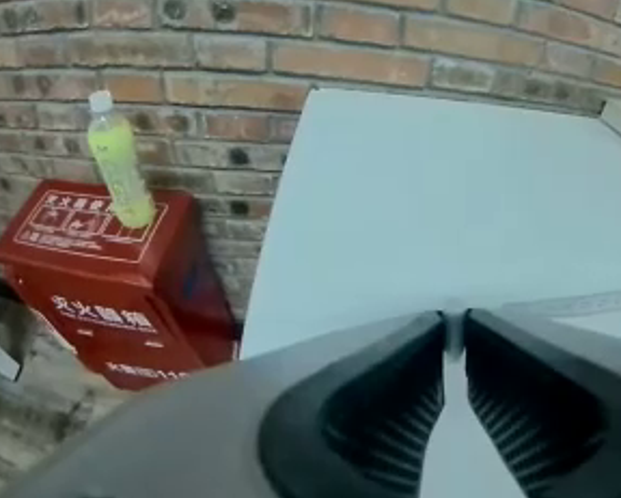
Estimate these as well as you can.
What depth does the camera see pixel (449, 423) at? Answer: 170mm or so.
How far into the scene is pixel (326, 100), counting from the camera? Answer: Close to 421mm.
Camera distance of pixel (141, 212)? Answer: The depth is 545mm.
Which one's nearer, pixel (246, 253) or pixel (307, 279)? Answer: Pixel (307, 279) is closer.
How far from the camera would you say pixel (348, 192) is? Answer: Roughly 287mm from the viewpoint.
